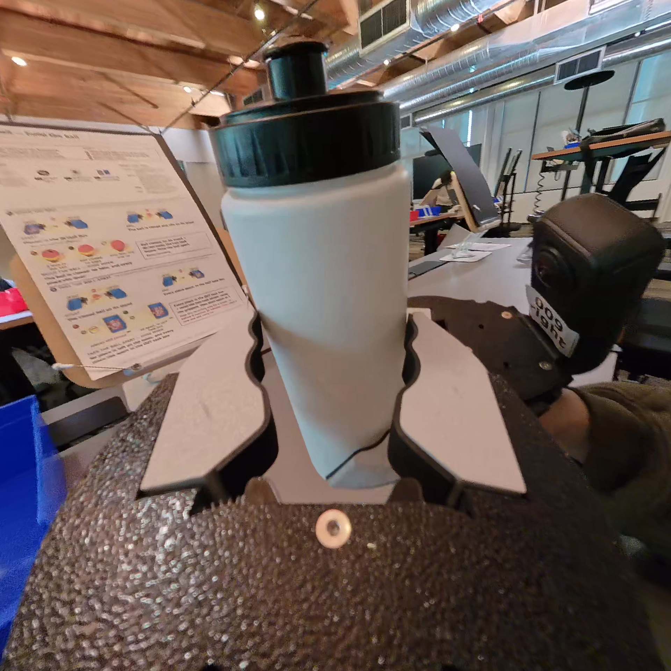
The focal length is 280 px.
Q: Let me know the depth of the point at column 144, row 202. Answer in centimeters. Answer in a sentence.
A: The point at column 144, row 202 is at a depth of 52.1 centimeters.
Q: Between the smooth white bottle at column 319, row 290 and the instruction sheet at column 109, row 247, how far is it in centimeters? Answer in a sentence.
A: The distance from the instruction sheet at column 109, row 247 to the smooth white bottle at column 319, row 290 is 53.6 centimeters.
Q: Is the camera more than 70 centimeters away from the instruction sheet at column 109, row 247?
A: No
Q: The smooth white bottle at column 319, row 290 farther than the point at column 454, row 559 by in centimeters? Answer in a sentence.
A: Subtracting the depth of the point at column 454, row 559 from that of the smooth white bottle at column 319, row 290 gives 5.3 centimeters.
